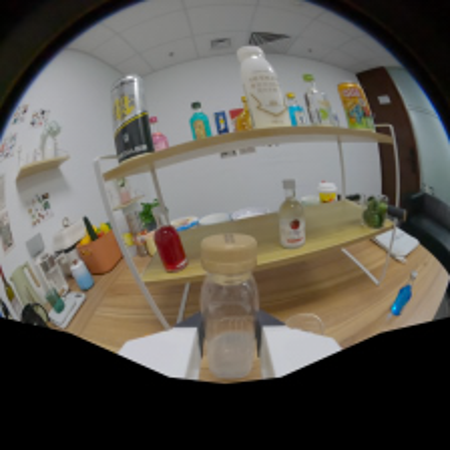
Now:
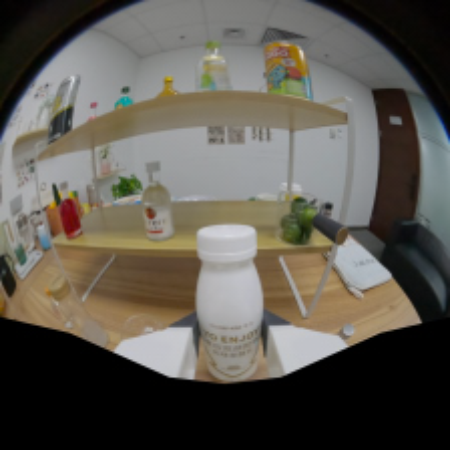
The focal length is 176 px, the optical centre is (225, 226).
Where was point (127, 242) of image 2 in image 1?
[266, 256]
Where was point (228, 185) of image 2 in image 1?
[247, 195]
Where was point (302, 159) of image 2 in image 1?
[311, 157]
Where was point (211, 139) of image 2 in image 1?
[224, 153]
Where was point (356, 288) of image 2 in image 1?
[400, 256]
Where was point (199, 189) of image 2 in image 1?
[220, 204]
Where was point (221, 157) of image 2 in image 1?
[236, 169]
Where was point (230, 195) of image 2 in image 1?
[250, 204]
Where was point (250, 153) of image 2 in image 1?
[262, 160]
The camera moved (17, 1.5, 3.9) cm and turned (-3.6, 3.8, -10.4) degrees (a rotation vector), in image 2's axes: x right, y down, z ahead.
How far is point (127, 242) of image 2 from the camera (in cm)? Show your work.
In image 1: (266, 256)
Lens distortion: too large to triangulate
Estimated depth ~ 21.3 cm
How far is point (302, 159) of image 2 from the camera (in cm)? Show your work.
In image 1: (311, 157)
Lens distortion: too large to triangulate
Estimated depth ~ 188.6 cm
